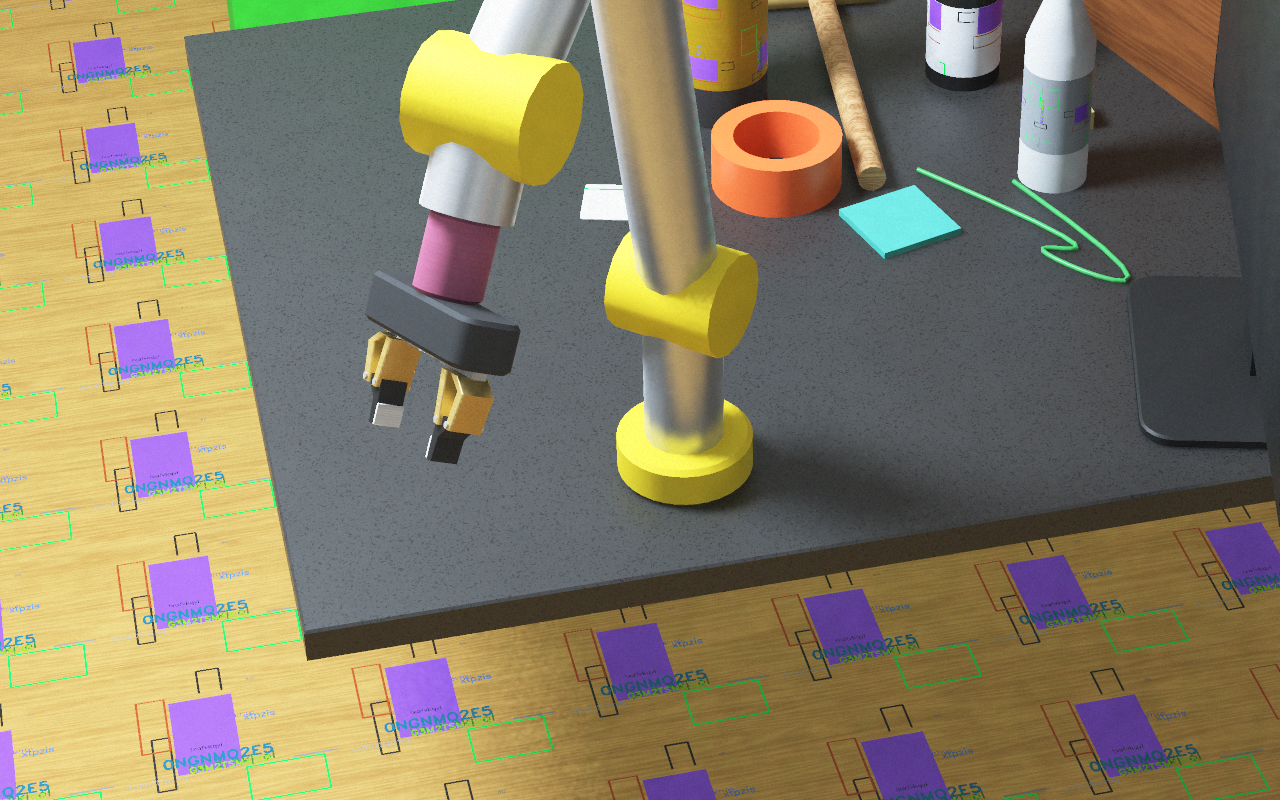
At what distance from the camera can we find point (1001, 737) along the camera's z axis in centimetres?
318.5

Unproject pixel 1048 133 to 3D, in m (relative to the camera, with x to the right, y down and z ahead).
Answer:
(0.351, -0.229, 2.646)

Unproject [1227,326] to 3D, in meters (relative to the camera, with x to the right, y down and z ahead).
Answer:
(0.478, -0.060, 2.507)

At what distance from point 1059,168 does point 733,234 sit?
29.0cm

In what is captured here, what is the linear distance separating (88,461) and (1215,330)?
1.56 m

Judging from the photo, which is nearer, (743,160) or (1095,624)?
(743,160)

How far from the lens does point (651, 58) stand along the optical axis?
2.09 meters

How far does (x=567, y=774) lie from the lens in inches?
124.35

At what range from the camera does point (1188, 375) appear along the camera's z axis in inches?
96.70

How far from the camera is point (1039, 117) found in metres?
2.64

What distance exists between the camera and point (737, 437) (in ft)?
7.77

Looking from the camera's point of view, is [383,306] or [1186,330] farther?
[1186,330]

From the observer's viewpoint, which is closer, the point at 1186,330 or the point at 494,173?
the point at 494,173

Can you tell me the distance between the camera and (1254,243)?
7.759 feet

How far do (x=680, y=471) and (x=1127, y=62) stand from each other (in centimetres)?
75.8

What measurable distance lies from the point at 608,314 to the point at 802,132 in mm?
483

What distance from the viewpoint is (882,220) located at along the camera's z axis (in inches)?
104.17

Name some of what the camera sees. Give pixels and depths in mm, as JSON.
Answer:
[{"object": "tile", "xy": [899, 221], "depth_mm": 2644}]
